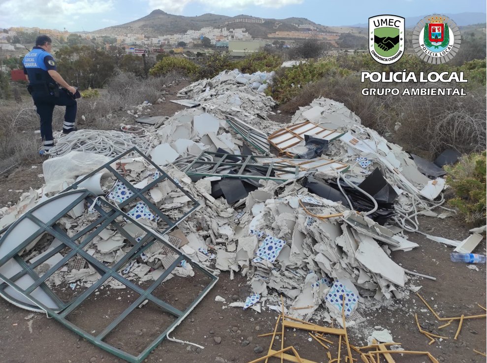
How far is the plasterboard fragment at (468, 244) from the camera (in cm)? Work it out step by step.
Endpoints: (453, 251), (482, 235)
Real span ≈ 39.9 cm
Span in pixels = √((482 − 453)² + (251 − 235)²) = 33 px
Focal length ≈ 320 px
Depth = focal length × real span ÷ span in pixels = 320 × 39.9 ÷ 33 = 386.9 cm
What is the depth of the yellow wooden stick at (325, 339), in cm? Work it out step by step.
Endpoints: (314, 333), (333, 343)
Real span ≈ 17.4 cm
Span in pixels = √((333 − 314)² + (343 − 333)²) = 21 px
Depth = focal length × real span ÷ span in pixels = 320 × 17.4 ÷ 21 = 265.1 cm
